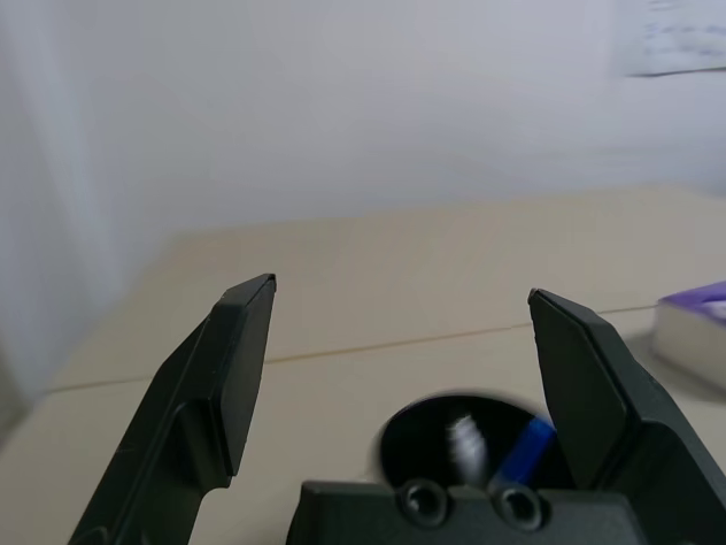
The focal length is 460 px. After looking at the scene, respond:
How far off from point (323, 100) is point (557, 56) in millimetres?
498

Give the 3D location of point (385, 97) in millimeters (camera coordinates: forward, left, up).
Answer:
(921, -45, 356)

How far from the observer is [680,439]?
0.074 m

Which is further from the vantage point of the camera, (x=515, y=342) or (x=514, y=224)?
(x=514, y=224)

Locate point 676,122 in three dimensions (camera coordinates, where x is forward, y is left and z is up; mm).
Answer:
(1028, -715, 343)

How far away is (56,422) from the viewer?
393 millimetres

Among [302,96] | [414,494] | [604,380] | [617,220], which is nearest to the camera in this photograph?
[414,494]

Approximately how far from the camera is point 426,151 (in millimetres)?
968

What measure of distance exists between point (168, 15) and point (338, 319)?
69.2cm

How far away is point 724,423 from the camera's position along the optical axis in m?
0.328

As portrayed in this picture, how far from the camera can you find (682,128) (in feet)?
3.397

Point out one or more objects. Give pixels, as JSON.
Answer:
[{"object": "blue cap", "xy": [526, 444]}]

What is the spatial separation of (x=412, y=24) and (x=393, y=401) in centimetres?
78.0

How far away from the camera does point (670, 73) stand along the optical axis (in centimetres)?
98.9

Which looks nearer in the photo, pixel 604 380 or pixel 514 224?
pixel 604 380

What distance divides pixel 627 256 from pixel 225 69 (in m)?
0.770

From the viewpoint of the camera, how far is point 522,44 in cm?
92.2

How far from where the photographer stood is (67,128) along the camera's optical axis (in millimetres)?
869
